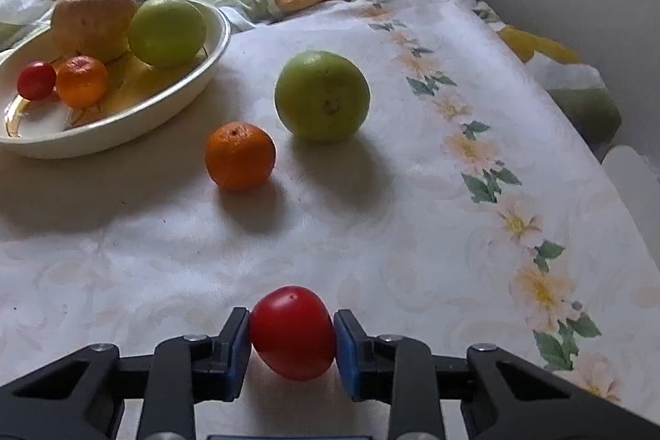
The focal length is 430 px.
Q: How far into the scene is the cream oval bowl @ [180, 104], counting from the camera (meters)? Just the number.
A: 0.247
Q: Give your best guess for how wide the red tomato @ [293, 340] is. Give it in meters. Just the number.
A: 0.026
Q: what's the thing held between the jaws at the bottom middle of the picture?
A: a small red tomato
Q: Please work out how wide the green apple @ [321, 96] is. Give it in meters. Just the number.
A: 0.052
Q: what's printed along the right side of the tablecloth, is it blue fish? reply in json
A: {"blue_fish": false, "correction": "it's printed with peach and yellow flowers and green leaves"}
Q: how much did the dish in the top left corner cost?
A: can't tell from the photo
